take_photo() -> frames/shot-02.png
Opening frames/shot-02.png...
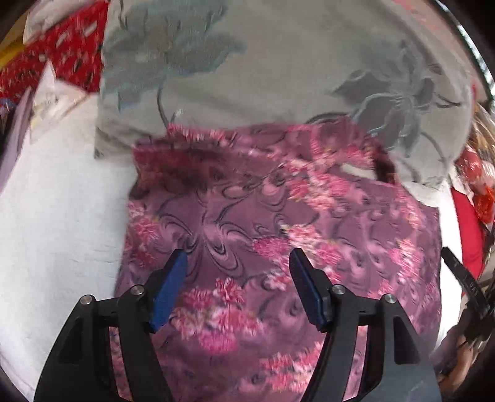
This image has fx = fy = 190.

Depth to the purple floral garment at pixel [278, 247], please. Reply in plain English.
Approximately 15.7 cm.

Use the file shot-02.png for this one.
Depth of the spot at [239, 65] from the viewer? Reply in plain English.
13.7 cm, roughly.

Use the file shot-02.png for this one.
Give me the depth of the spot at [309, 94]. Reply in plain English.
Around 15.3 cm.

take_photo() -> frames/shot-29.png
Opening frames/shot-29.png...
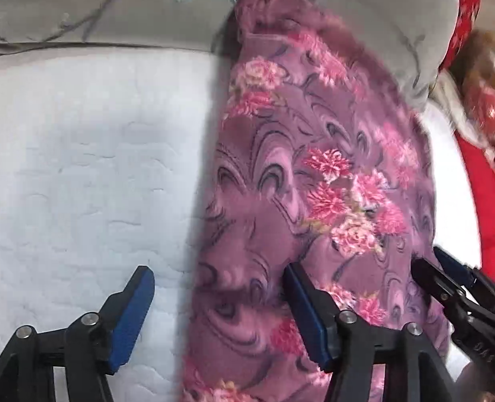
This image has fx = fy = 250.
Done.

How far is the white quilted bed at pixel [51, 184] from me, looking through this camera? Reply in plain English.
The white quilted bed at pixel [51, 184] sits about 11.3 cm away.

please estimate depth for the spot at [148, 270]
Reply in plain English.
I'd estimate 10.8 cm.

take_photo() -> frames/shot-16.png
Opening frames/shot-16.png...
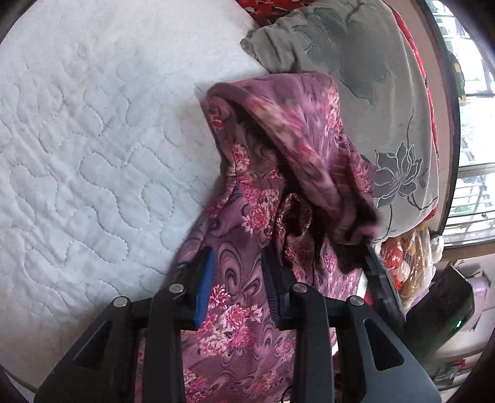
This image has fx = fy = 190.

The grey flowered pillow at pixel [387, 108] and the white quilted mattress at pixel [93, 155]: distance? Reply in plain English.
About 36.8 cm.

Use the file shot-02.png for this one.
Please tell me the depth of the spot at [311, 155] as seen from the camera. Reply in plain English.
17.3 cm.

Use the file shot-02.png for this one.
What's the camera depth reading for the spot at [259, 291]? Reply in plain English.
Estimated at 13.5 cm.

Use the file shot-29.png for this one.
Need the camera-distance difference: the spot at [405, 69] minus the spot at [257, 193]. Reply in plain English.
12.0 cm farther.

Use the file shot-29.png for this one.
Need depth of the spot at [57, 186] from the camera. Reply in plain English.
It's 11.4 cm away.

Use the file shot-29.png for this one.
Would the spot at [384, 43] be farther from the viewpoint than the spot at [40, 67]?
yes

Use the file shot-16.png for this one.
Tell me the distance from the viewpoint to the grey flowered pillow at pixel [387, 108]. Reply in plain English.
Maybe 21.1 cm.

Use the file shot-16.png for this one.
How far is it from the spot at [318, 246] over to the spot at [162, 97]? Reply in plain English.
Roughly 19.0 cm in a straight line.

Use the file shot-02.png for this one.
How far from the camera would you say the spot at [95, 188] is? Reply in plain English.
Estimated at 16.9 cm.

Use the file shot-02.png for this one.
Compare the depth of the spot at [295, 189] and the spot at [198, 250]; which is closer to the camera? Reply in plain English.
It looks like the spot at [198, 250] is nearer.

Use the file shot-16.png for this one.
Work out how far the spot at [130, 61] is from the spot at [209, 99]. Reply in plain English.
~7.6 cm

